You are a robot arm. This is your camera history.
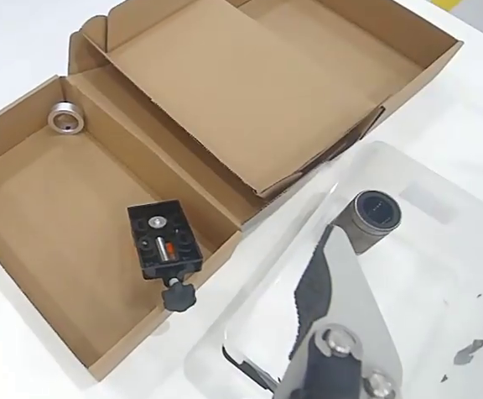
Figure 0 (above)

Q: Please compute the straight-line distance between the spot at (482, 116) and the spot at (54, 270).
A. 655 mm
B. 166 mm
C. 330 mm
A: A
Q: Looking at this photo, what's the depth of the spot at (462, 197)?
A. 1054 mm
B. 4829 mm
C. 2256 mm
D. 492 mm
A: D
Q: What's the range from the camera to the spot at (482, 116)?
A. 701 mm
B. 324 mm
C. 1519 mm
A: A
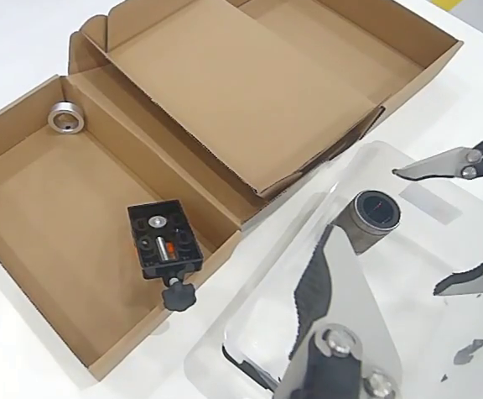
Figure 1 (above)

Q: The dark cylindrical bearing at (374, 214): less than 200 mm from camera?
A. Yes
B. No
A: B
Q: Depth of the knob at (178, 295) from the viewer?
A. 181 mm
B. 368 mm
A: B
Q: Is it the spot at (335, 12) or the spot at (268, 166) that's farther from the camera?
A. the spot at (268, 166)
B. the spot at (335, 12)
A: B
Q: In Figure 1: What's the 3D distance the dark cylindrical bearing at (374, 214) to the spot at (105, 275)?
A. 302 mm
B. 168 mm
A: A
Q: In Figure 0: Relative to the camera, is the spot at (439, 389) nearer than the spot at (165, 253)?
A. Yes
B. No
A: B
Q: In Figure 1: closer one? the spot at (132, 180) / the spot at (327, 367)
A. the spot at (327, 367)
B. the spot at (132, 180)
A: A
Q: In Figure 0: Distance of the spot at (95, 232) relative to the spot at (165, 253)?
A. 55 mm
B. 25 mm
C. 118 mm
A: C
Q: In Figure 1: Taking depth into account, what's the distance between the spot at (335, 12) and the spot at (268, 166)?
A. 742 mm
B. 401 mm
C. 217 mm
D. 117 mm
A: B
